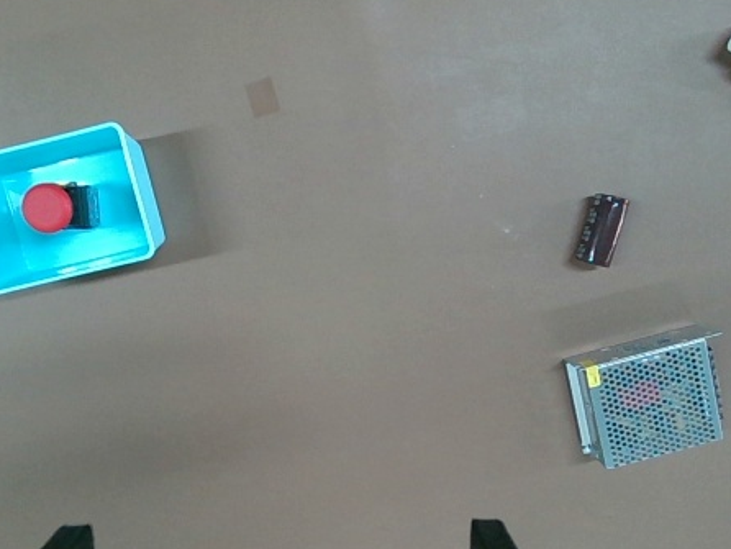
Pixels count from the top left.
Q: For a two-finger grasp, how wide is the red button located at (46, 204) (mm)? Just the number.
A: 38
